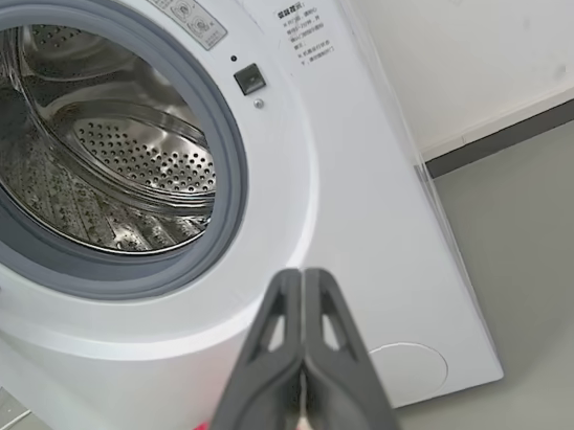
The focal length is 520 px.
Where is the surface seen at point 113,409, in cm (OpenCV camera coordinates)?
(-24.2, 27.0, 69.8)

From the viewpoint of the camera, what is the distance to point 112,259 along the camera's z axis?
0.652m

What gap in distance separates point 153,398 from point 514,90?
0.880 meters

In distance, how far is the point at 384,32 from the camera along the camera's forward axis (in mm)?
1010

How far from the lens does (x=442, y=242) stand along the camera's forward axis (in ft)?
1.706

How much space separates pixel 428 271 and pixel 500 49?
25.51 inches

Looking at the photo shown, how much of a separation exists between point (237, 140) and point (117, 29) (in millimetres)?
139

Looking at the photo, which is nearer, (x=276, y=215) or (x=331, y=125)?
(x=331, y=125)

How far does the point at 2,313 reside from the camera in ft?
2.096

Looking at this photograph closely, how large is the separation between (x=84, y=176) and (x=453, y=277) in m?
0.687

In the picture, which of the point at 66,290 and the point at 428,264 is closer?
the point at 428,264

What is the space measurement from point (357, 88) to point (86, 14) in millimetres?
238

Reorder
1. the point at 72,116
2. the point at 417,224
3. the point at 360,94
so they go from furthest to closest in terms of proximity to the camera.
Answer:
1. the point at 72,116
2. the point at 417,224
3. the point at 360,94

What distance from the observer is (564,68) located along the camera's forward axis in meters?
1.006

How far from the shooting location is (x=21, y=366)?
66.8 cm

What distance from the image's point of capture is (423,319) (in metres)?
0.577

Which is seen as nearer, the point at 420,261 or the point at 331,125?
the point at 331,125

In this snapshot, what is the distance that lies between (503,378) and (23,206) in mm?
654

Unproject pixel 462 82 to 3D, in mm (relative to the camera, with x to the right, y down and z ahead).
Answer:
(347, -264, 1041)

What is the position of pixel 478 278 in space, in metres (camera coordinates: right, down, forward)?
(0.311, 0.104, 0.833)

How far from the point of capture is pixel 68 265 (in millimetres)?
632

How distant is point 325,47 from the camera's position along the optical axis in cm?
43.1

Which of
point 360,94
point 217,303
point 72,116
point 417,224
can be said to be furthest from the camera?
point 72,116
